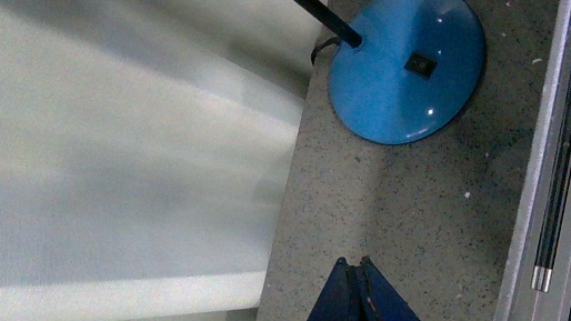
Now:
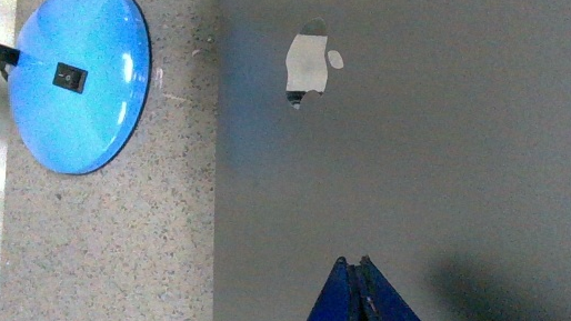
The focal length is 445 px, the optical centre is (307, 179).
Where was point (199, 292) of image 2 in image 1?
hidden
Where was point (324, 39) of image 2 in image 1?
out of view
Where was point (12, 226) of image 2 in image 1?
[300, 176]
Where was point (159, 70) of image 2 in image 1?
[491, 70]
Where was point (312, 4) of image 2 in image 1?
out of view
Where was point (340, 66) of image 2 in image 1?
out of view
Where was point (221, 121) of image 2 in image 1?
[569, 124]
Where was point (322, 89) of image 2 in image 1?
out of view
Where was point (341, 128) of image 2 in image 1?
out of view
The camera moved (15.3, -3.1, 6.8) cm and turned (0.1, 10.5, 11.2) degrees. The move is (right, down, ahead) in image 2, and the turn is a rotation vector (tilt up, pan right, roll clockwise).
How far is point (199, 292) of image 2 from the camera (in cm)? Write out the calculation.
Match in image 1: hidden, so can't triangulate
Depth ~ 25.6 cm
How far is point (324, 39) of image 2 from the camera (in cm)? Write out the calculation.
Match in image 1: out of view, so can't triangulate
Depth ~ 21.0 cm
